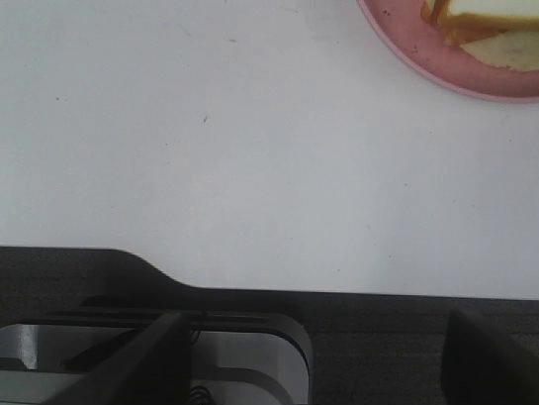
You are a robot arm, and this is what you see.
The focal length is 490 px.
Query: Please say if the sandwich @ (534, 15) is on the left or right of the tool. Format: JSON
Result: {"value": "right"}
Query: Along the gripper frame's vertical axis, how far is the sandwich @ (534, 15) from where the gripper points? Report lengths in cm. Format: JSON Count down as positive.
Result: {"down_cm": -7.8}
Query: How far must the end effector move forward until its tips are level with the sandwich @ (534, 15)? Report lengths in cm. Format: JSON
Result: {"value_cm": 17.8}
